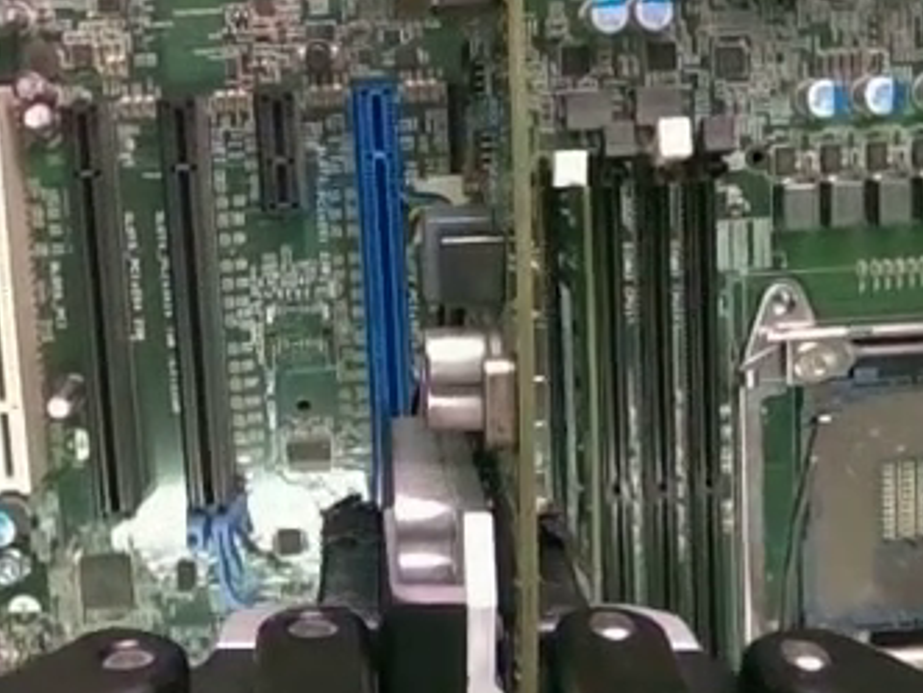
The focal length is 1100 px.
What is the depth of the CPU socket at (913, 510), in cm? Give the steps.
Actual size ≈ 7.4 cm
Endpoints: (913, 318), (913, 638)
Size in pixels = 638 - 318 = 320 px
Depth = focal length · actual size / size in pixels = 1100 · 7.4 / 320 = 25.4 cm
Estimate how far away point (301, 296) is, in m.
0.241
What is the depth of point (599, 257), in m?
0.237
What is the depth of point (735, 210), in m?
0.240
